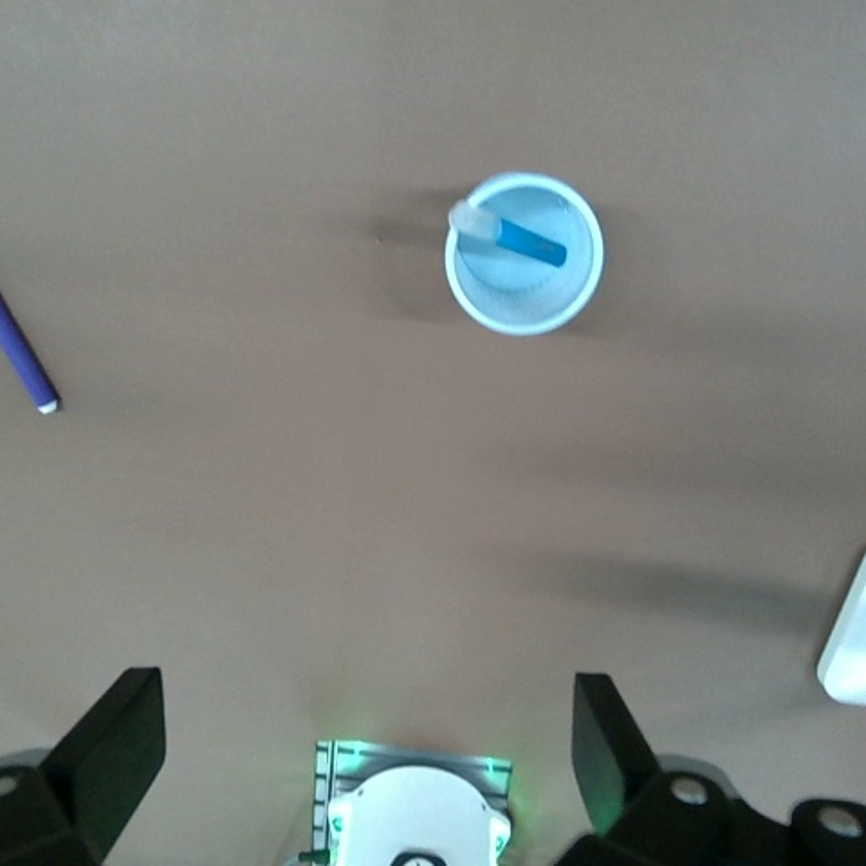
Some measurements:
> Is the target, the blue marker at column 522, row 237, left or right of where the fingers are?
Right!
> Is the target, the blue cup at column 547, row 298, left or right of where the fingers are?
Right!
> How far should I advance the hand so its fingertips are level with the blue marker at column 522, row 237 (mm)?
280 mm in the pointing direction.
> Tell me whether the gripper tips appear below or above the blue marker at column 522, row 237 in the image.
In the image, the gripper tips are below the blue marker at column 522, row 237.
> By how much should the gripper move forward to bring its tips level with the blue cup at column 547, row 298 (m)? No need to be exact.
0.30 m or so.
